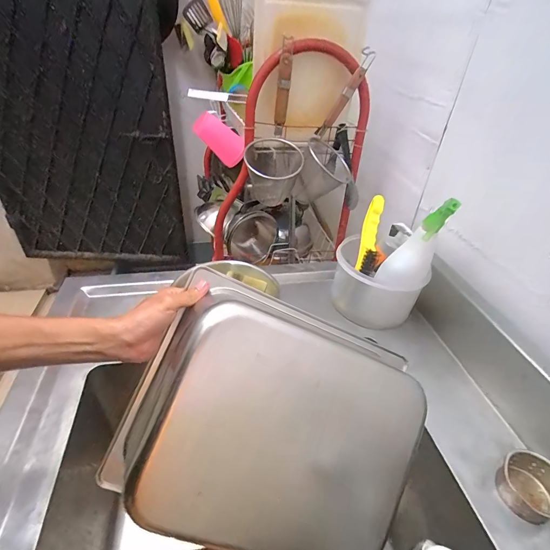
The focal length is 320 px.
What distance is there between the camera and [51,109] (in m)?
1.543

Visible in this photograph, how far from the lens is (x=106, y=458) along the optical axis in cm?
36.6

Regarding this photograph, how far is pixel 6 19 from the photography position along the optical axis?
1373 millimetres

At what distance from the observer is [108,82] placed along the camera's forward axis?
149.8 centimetres

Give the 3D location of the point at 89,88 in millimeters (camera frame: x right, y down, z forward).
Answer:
(-866, -869, 1517)

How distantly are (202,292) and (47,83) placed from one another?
68.08 inches

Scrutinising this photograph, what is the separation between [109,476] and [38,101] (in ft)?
5.918

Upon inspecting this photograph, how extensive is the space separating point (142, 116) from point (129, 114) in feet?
0.259

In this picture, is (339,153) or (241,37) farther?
(241,37)

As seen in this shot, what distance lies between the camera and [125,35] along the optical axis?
1.389 meters

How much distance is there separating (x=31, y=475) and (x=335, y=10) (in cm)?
97.2

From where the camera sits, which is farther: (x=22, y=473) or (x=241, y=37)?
(x=241, y=37)

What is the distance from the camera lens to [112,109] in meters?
1.555

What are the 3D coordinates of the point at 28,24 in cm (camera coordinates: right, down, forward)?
(-105.0, -107.1, 138.7)

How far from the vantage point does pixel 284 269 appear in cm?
77.0

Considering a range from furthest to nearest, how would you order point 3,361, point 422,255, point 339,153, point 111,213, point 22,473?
point 111,213, point 339,153, point 422,255, point 22,473, point 3,361

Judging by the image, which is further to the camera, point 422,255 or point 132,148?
point 132,148

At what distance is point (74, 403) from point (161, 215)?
4.669ft

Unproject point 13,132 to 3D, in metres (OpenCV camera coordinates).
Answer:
(-1.234, -0.674, 1.532)

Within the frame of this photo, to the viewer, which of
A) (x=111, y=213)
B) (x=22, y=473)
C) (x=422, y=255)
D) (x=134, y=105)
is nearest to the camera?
(x=22, y=473)

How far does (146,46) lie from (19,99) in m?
0.655

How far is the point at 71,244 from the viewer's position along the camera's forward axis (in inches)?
71.80

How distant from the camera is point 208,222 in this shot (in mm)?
1104
